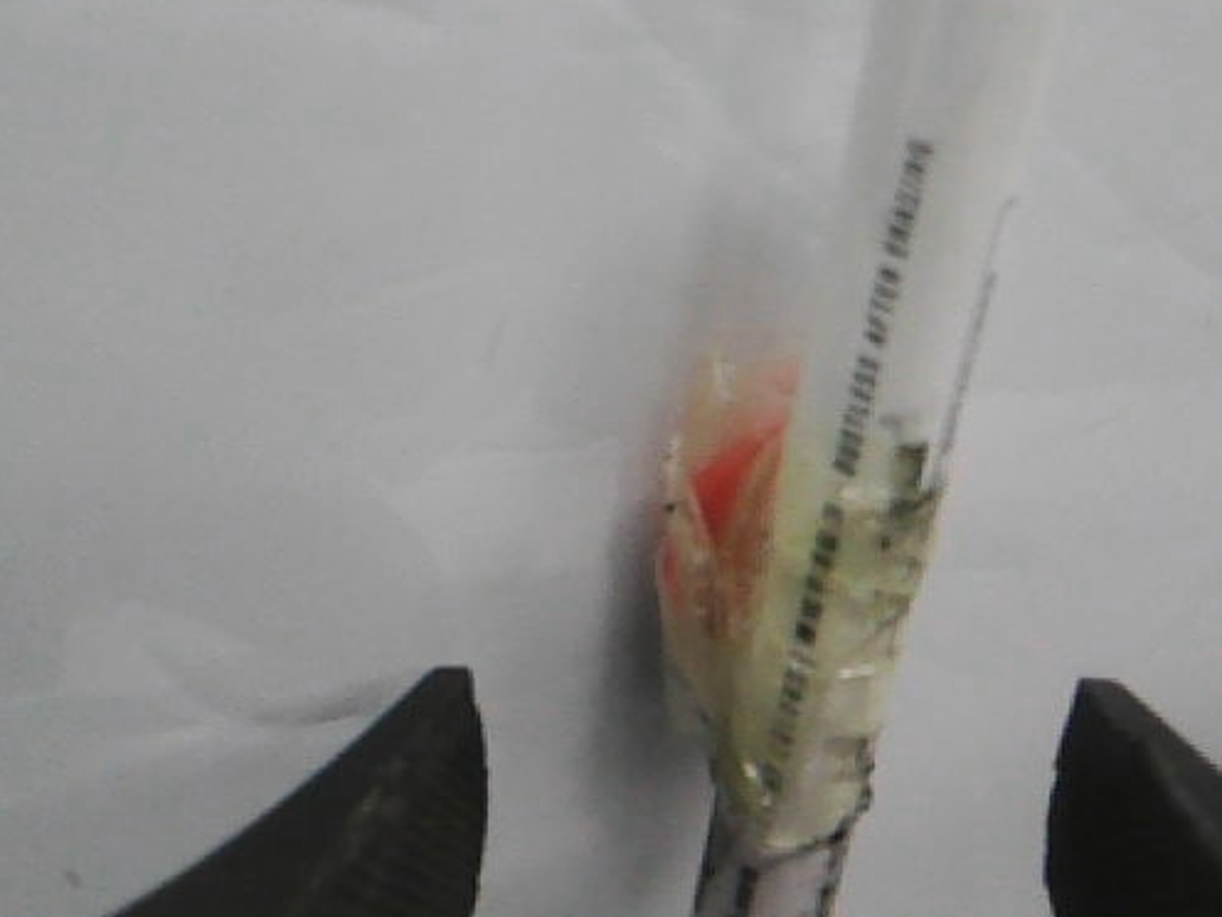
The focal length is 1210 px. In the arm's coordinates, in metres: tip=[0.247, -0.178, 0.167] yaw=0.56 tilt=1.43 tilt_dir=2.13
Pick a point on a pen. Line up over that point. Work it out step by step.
Pen: at (811, 449)
Where the gripper would land: (773, 757)
Offset right in the image: about 0.001 m
Offset up in the image: about 0.007 m
Image right, in the arm's axes = (cos(yaw), sin(yaw)) = (cos(0.56), sin(0.56)) = (0.847, 0.531)
Image up, in the arm's axes = (-sin(yaw), cos(yaw)) = (-0.531, 0.847)
Move = offset right * image right + offset up * image up = 0.001 * (0.847, 0.531) + 0.007 * (-0.531, 0.847) = (-0.003, 0.006) m
New position = tip + move = (0.247, -0.178) + (-0.003, 0.006) = (0.244, -0.172) m
Length of the move = sqrt((-0.003)^2 + 0.006^2) = 0.007 m
Lined up to begin with (within 0.02 m)? 0.007 < 0.02, so yes
